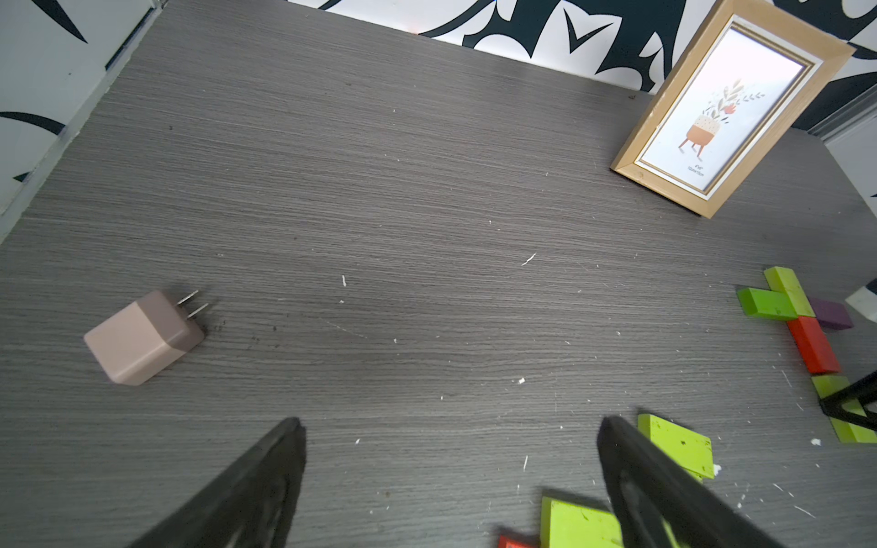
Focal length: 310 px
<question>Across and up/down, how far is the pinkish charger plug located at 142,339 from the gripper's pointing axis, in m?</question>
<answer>left: 0.197, down: 0.042</answer>
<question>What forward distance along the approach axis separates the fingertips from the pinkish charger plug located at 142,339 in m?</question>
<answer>0.094</answer>
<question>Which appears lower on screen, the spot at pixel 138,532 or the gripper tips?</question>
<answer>the spot at pixel 138,532</answer>
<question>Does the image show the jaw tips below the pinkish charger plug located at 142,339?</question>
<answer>yes</answer>
